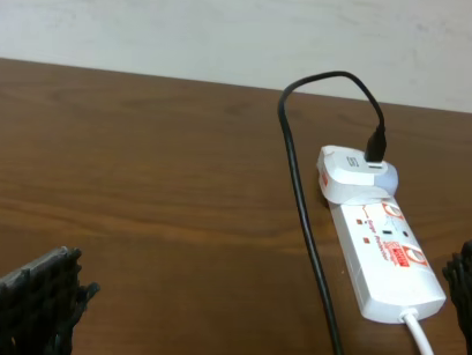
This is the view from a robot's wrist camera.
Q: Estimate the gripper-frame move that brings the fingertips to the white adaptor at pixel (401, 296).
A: 10.3 centimetres to the right, 14.0 centimetres down and 12.9 centimetres forward in the hand's frame.
